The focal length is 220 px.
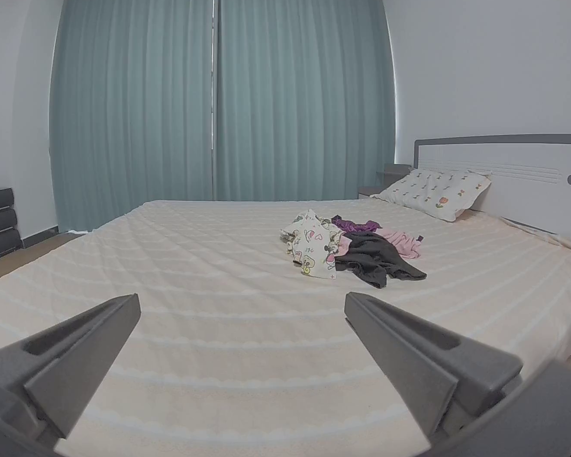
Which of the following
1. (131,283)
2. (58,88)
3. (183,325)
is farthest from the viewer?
(58,88)

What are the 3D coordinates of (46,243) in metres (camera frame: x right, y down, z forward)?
(-2.140, 0.254, 1.350)

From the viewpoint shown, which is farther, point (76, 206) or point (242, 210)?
point (76, 206)

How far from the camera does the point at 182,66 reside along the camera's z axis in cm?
138.5

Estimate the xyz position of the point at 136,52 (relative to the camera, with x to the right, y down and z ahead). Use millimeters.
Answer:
(-1223, -1477, 1248)

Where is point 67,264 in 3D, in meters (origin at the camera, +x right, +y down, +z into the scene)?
(-0.597, 0.131, 0.453)

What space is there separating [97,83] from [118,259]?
190.2cm

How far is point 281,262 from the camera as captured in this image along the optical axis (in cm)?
64.9

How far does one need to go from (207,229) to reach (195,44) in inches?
63.46

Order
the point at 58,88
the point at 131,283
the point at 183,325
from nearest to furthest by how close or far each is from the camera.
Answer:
the point at 183,325 → the point at 131,283 → the point at 58,88

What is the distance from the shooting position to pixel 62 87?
1161mm

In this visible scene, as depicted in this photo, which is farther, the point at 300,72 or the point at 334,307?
the point at 300,72

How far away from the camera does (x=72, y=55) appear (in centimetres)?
108.3

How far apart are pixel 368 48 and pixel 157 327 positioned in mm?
2414

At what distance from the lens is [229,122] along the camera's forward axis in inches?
63.28

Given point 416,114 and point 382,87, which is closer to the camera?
point 416,114

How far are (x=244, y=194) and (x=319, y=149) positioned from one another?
0.73m

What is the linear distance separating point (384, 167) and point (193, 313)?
2071 mm

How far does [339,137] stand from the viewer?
1822 mm

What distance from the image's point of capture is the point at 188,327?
367 millimetres

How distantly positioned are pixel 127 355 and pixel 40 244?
7.250 ft

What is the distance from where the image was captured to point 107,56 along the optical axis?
3.912ft

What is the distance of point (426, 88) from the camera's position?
140.0cm
